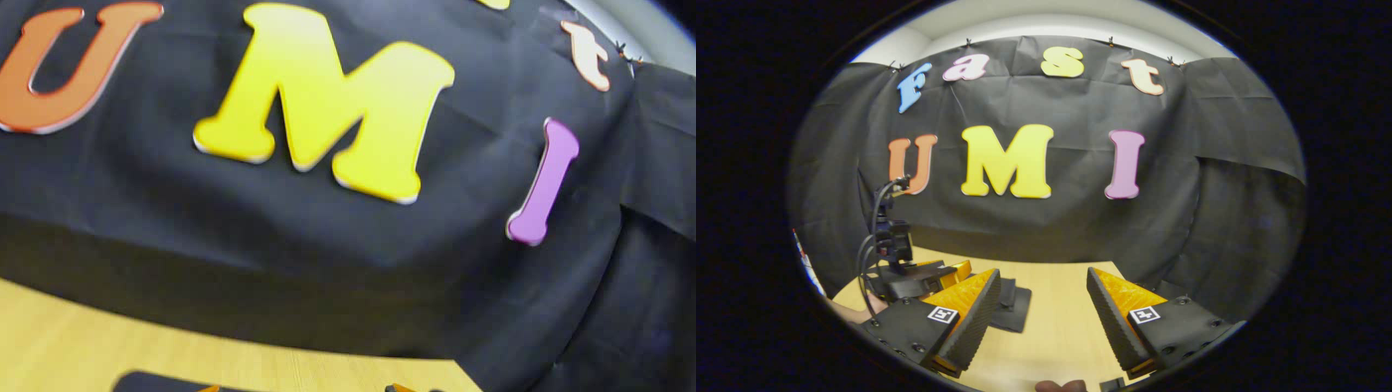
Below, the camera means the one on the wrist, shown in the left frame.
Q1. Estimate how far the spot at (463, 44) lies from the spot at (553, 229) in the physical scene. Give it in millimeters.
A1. Approximately 443 mm.

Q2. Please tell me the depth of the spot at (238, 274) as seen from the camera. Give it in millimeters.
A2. Approximately 408 mm.

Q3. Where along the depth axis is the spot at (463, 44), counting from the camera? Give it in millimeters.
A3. Approximately 442 mm.

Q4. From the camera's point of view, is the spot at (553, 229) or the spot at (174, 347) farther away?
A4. The spot at (553, 229).

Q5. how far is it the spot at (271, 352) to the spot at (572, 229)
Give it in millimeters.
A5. Approximately 701 mm.

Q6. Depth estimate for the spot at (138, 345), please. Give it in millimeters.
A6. Approximately 358 mm.

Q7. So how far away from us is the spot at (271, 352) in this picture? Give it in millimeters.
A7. Approximately 458 mm.

